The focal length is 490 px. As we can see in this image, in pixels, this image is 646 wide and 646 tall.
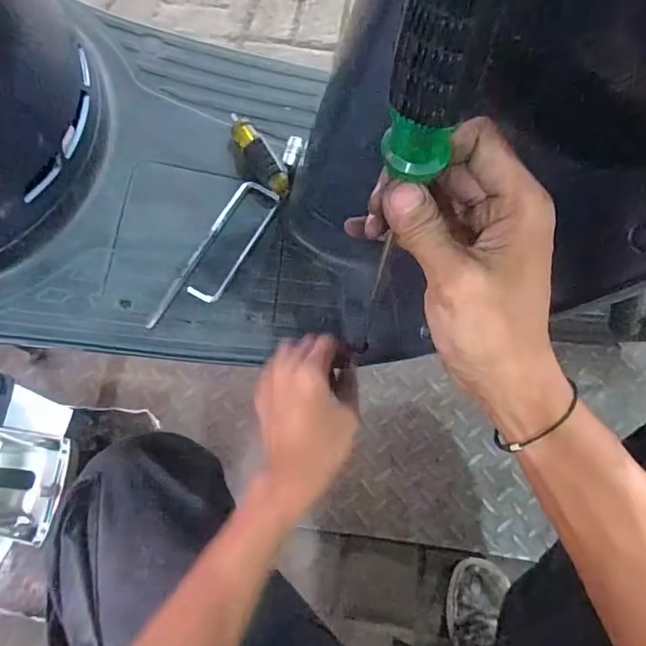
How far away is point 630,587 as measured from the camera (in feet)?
0.748

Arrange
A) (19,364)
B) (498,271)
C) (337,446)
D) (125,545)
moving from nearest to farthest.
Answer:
(498,271)
(337,446)
(125,545)
(19,364)

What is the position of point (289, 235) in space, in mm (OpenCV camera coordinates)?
(-37, -96, 538)

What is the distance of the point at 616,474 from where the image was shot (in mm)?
227

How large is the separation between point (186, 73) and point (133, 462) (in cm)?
45.8

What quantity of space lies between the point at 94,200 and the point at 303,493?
359 mm

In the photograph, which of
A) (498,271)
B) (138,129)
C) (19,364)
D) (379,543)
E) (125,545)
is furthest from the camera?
(19,364)

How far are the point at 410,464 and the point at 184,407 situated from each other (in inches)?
14.08

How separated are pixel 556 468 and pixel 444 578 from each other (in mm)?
512

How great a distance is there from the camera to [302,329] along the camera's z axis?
508mm

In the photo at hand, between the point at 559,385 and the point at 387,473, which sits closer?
the point at 559,385

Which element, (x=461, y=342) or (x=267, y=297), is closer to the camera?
(x=461, y=342)

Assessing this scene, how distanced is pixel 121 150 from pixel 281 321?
0.254 metres

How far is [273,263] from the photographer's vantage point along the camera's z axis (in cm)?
52.5

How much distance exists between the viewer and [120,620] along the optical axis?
40.0cm

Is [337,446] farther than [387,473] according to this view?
No

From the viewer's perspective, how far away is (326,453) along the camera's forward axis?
0.390 m

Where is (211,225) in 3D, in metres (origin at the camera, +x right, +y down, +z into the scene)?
(-0.120, -0.105, 0.526)

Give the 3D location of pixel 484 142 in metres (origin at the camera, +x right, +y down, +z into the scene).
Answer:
(0.074, -0.083, 0.224)

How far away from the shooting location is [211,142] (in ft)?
1.842

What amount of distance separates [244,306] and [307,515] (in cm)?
34.3

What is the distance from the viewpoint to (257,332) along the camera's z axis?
1.642 feet

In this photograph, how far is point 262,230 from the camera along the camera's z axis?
1.754 feet
